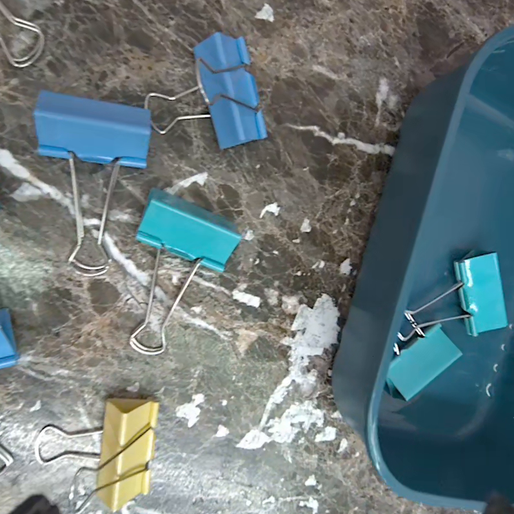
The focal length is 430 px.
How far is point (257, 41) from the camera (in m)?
0.242
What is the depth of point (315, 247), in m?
0.268
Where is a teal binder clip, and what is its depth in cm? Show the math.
Position in the image: (182, 230)
Opposite edges: (132, 347), (199, 207)
Apparent span = √((199 − 132)² + (347 − 207)²) = 155 px
Real span ≈ 8.1 cm
Distance from the camera = focal length × real span / apparent span = 430 × 8.1 / 155 = 22.5 cm
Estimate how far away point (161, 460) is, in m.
0.251
